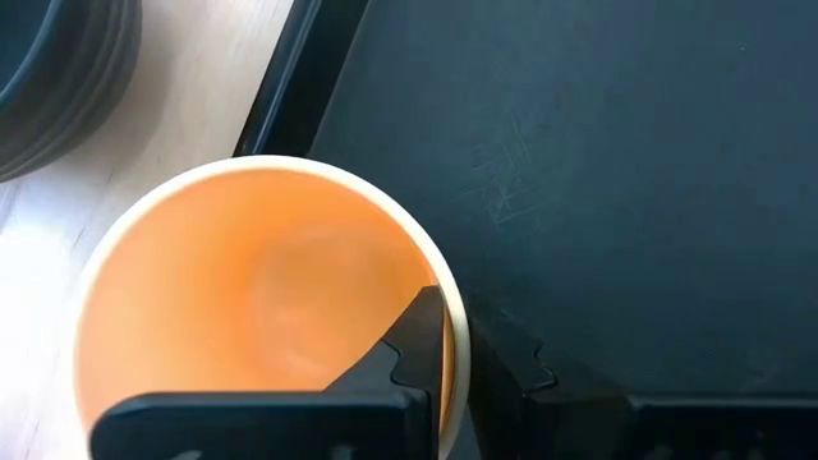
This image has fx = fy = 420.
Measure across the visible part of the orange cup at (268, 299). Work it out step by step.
Physical size ~ 9.1 cm
Opposite edges: (81, 286), (464, 314)
Size in the image = sqrt((464 - 81)**2 + (314 - 286)**2) = 384 px
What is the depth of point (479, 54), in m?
0.201
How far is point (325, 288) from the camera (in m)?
0.142
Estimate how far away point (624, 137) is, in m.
0.201
